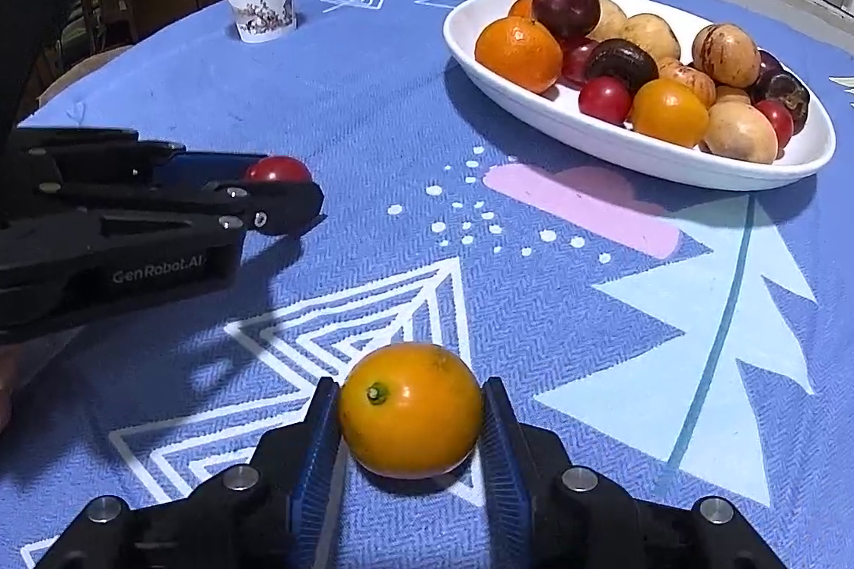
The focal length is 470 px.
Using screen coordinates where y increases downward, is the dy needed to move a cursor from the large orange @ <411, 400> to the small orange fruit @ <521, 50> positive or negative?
negative
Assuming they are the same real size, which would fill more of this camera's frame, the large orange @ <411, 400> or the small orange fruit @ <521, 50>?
the large orange
